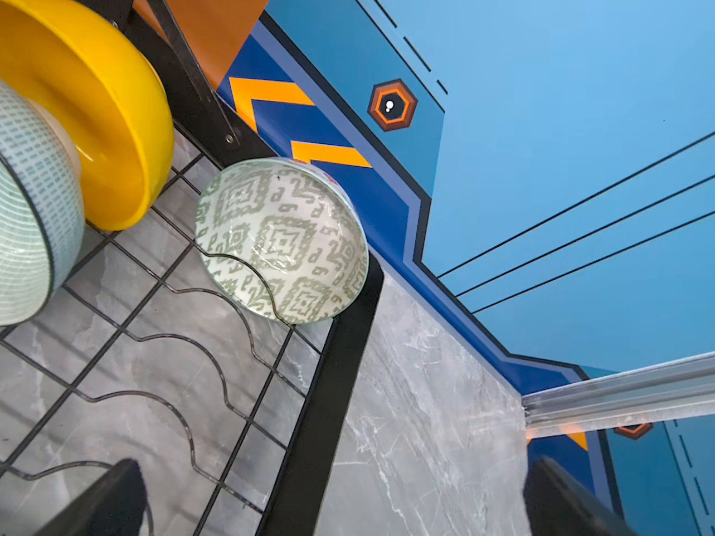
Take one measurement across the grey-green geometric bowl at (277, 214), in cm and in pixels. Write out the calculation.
Actual span ~ 11.2 cm
Opposite edges: (205, 265), (356, 216)
Apparent span = sqrt((356 - 205)**2 + (265 - 216)**2) = 159 px
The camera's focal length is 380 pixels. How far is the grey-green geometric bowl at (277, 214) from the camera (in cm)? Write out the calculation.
Depth = focal length * actual span / apparent span = 380 * 11.2 / 159 = 26.8 cm
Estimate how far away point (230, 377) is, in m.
0.257
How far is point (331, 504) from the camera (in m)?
0.275
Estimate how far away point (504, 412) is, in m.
0.483
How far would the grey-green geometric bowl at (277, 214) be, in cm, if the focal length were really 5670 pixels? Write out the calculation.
Depth = focal length * actual span / apparent span = 5670 * 11.2 / 159 = 399.4 cm
